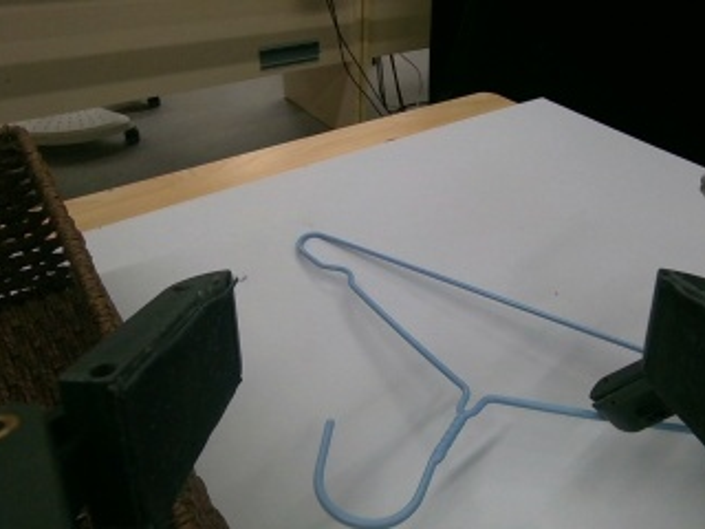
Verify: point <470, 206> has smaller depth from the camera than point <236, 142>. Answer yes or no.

yes

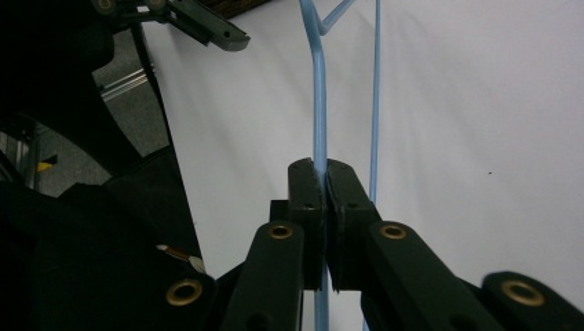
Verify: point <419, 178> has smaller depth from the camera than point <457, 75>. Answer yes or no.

yes

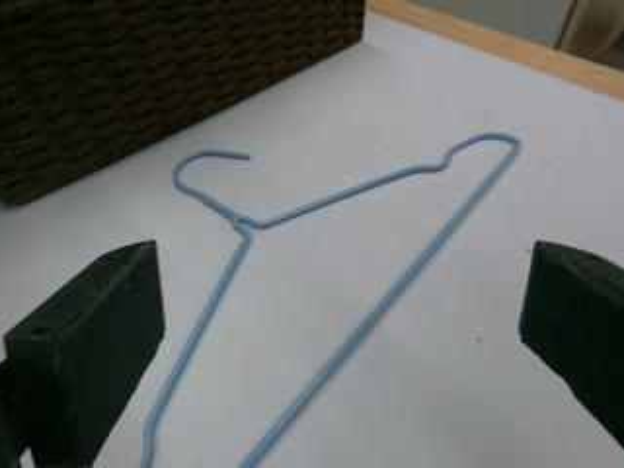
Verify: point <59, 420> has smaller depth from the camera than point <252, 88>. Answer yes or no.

yes

